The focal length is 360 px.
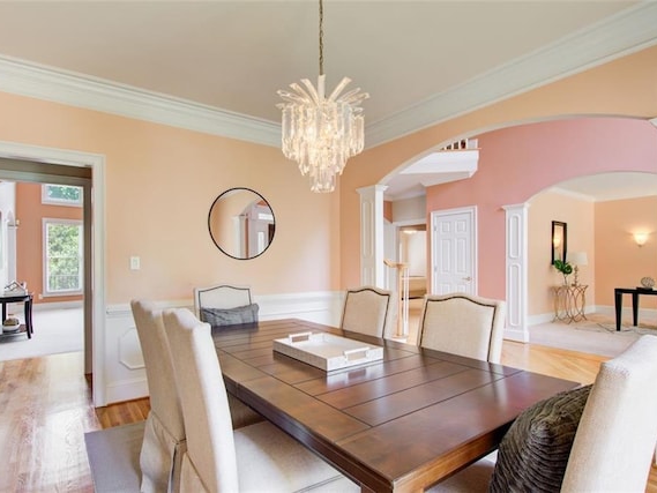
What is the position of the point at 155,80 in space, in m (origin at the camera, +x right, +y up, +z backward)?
(-1.40, 1.34, -2.90)

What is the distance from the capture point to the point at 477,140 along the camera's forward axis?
5.97 meters

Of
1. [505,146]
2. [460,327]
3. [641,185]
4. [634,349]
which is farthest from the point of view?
[641,185]

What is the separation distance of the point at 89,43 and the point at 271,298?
263cm

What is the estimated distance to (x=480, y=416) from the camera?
1176 millimetres

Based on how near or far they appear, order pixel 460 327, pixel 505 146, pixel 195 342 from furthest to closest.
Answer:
pixel 505 146
pixel 460 327
pixel 195 342

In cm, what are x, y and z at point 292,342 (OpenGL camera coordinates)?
(-20, -53, -201)

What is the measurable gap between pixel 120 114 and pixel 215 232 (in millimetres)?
1300

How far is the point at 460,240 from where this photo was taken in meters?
6.11

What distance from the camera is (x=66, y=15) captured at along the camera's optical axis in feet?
6.97

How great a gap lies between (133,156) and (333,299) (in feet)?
8.55

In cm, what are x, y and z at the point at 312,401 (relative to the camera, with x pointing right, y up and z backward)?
(-6, -55, -128)

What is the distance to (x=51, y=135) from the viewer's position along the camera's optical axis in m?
2.81

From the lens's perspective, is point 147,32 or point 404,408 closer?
point 404,408

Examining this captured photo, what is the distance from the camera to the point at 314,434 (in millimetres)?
1072

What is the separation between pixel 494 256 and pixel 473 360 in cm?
433

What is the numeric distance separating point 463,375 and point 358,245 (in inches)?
107

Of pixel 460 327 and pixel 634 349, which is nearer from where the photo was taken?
pixel 634 349

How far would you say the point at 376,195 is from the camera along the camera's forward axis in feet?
13.2

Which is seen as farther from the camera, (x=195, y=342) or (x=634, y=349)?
(x=195, y=342)

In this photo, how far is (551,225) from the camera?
7.02 meters

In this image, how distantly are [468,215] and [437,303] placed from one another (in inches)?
167

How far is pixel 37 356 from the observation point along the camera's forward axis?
4432 mm
